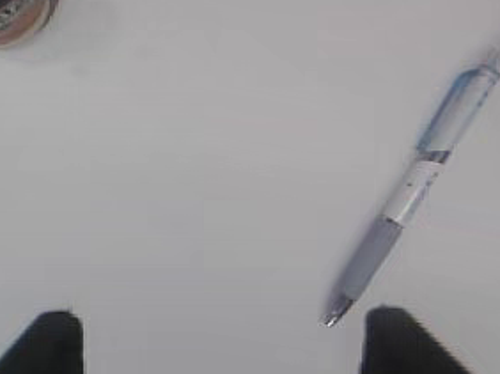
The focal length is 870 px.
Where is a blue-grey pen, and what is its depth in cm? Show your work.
Location: (477, 82)
Edge pixels: (324, 323), (497, 48)
Size in the image = √((497 - 324)² + (323 - 48)²) = 325 px
Real size ≈ 15.0 cm
Distance from the camera = focal length × real size / size in the image = 870 × 15.0 / 325 = 40.2 cm
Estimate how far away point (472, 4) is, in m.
0.408
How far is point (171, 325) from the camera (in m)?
0.403
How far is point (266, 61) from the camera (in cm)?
40.8
